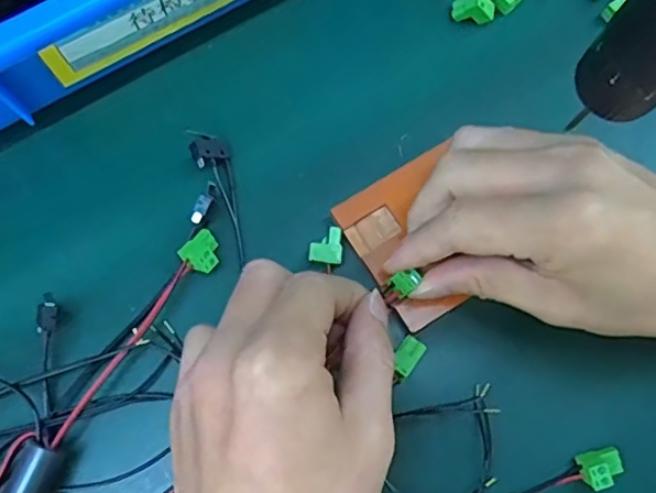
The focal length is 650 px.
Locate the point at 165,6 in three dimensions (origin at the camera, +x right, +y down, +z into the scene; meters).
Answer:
(-0.078, -0.116, 0.315)

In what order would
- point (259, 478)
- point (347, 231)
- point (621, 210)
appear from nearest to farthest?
point (259, 478) < point (621, 210) < point (347, 231)

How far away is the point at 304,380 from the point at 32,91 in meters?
0.206

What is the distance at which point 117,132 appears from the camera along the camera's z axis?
0.339 metres

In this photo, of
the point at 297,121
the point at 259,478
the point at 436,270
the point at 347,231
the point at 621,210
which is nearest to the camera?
the point at 259,478

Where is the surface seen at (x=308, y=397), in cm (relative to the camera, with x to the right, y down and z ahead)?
(-0.6, 5.1, 21.9)

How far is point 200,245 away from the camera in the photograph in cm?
31.1

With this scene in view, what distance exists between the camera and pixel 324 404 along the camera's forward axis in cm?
22.4

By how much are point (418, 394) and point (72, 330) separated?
0.172m

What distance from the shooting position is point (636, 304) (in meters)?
0.252

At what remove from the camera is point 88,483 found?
0.979 feet

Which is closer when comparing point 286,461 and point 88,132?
point 286,461

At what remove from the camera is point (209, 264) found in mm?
311

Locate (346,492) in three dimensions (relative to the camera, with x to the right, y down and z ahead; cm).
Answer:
(0.6, 8.4, 22.2)

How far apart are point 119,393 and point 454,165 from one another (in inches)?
7.30

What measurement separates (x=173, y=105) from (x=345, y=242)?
0.118m

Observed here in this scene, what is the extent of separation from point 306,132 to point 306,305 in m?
0.138

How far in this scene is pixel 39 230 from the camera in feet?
1.079

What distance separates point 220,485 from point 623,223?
0.169 meters

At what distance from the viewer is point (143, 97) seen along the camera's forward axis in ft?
1.122

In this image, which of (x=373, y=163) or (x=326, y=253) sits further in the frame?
(x=373, y=163)

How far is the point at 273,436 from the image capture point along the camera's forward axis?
21.4cm

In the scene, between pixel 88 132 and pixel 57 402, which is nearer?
pixel 57 402
